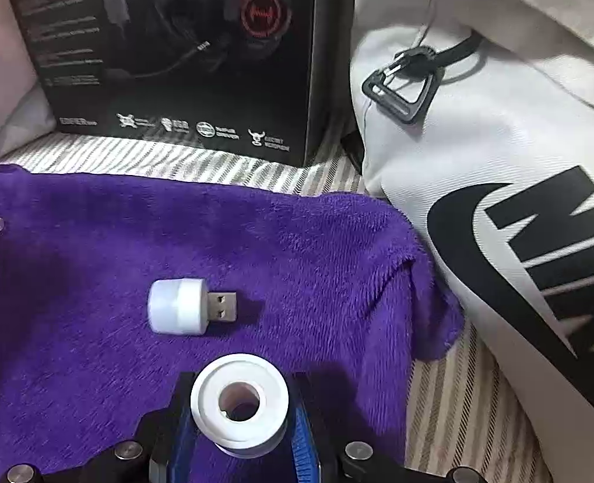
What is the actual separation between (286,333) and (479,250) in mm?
86

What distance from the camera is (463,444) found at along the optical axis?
0.126m

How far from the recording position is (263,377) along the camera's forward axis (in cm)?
9.7

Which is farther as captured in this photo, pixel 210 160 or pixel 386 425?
pixel 210 160

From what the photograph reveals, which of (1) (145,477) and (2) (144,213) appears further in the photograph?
(2) (144,213)

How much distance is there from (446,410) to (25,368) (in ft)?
0.642

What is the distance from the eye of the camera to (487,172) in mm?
120

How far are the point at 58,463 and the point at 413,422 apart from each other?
15.1 centimetres

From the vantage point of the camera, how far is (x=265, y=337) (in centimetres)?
14.5

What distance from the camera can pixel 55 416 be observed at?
113 mm

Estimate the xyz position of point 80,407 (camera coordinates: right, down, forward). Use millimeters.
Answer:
(-90, 68, 118)

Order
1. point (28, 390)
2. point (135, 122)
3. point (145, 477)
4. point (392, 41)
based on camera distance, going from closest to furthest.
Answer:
point (145, 477) < point (28, 390) < point (392, 41) < point (135, 122)

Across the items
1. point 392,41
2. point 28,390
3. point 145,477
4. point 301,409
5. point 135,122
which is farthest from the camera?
point 135,122

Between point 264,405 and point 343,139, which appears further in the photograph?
point 343,139

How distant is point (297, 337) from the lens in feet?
0.476

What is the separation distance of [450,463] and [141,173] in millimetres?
236

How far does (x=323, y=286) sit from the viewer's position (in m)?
0.153

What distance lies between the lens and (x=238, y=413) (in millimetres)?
102

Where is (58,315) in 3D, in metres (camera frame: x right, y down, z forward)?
(-0.115, 0.033, 0.143)

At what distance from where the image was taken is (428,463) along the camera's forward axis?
122mm

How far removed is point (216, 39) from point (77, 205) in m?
0.115

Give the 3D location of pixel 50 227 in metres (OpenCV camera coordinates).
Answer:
(-0.139, -0.012, 0.169)

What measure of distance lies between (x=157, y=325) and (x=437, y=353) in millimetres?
125
